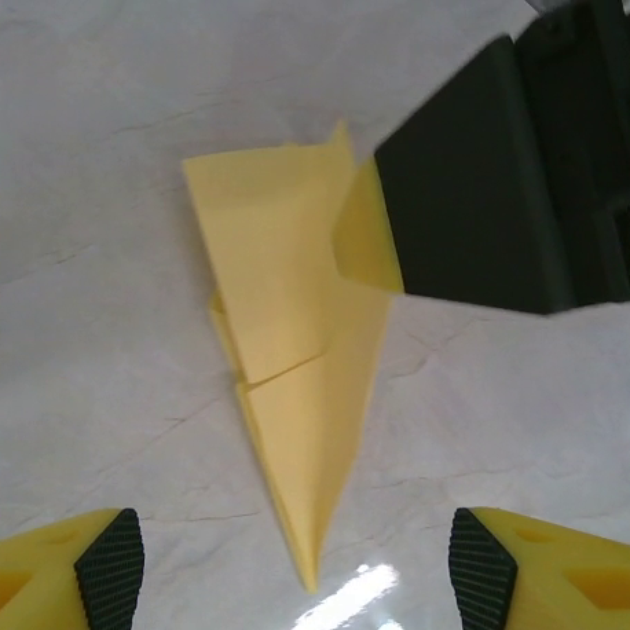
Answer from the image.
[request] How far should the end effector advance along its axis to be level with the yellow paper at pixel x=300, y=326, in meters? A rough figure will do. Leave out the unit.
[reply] 0.16
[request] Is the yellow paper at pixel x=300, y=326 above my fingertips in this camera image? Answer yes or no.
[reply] yes
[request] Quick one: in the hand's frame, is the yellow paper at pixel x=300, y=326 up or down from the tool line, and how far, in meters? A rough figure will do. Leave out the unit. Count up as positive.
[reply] -0.04
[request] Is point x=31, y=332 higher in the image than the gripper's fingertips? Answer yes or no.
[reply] yes
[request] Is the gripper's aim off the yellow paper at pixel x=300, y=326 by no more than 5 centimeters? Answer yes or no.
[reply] yes
